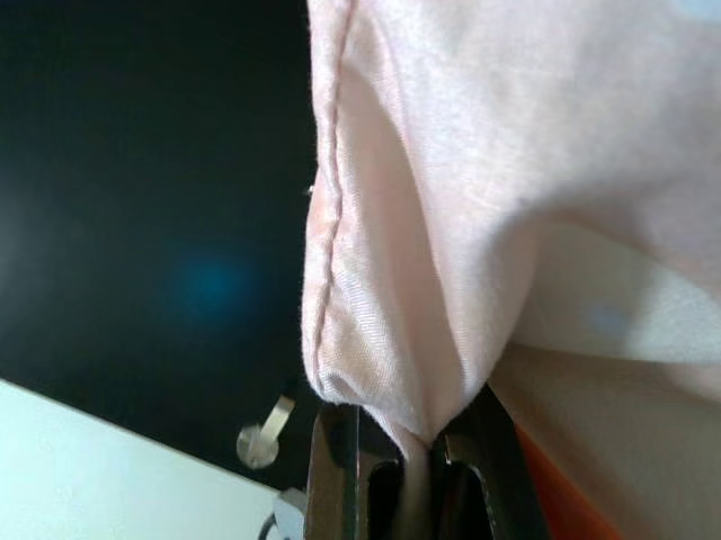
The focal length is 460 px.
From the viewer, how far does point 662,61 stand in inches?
2.61

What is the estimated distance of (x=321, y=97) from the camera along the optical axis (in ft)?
0.215

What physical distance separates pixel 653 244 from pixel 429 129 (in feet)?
0.128

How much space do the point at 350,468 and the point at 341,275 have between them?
2.8cm

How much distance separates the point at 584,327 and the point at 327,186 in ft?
0.180

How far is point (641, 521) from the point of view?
90mm

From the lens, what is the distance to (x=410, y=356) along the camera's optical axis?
66mm

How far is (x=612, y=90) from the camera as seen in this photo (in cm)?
6.6

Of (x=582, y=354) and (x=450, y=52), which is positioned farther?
(x=582, y=354)

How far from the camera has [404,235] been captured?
6.8 cm

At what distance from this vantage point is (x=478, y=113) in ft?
0.201

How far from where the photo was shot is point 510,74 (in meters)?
0.062

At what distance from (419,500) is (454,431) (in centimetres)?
1.2

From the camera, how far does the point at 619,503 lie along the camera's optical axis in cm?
8.9

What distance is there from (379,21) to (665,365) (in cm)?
7.8

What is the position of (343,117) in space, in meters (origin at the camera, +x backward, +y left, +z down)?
(-0.065, 0.003, -0.021)

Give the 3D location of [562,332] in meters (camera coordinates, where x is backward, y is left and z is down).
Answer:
(-0.086, -0.038, 0.013)

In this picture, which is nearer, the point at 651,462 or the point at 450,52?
the point at 450,52

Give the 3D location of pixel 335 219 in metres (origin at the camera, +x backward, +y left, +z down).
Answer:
(-0.067, 0.004, -0.007)
